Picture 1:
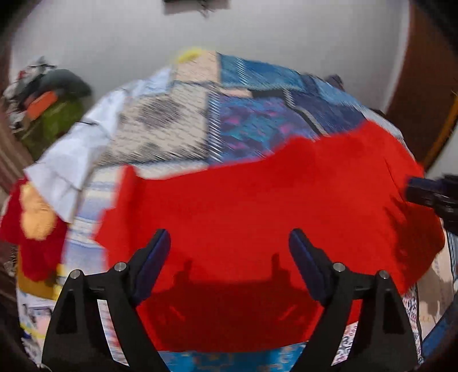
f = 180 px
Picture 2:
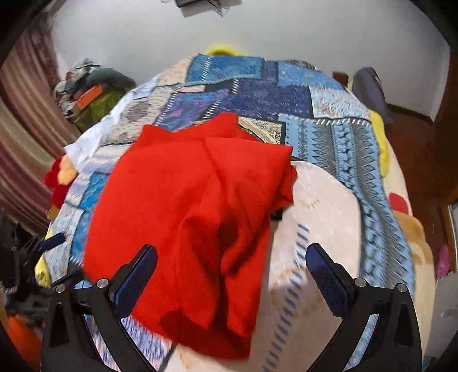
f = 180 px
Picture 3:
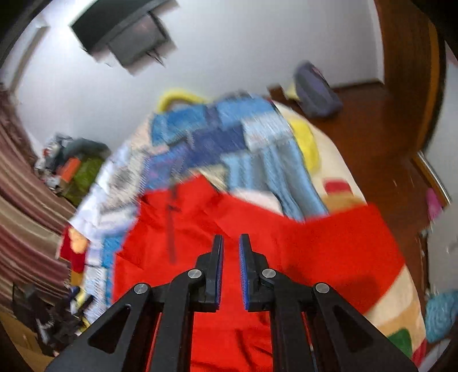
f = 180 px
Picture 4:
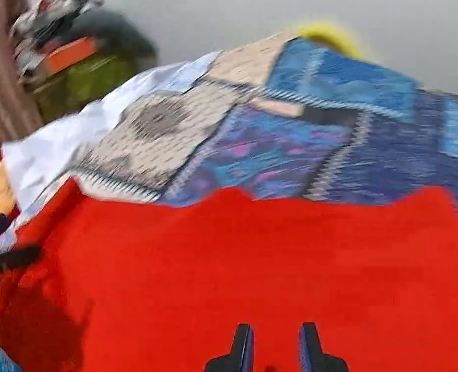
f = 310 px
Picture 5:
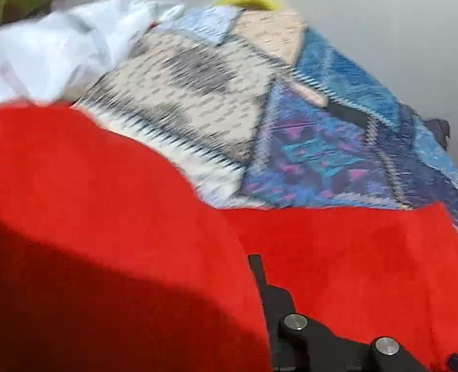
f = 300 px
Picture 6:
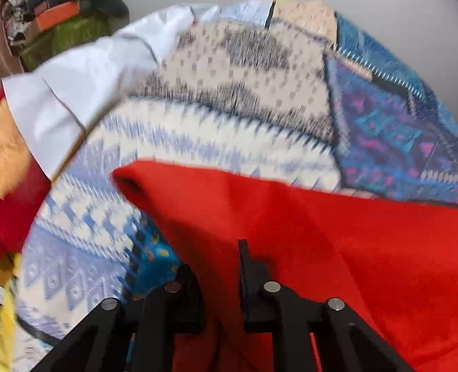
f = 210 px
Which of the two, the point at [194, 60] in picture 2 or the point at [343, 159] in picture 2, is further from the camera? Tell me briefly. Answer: I'd go with the point at [194, 60] in picture 2.
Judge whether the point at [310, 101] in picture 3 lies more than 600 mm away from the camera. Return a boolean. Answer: True
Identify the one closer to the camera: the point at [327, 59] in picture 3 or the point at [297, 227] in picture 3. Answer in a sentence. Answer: The point at [297, 227] in picture 3 is closer to the camera.
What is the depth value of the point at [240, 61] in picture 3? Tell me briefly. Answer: Somewhere near 1100 mm.
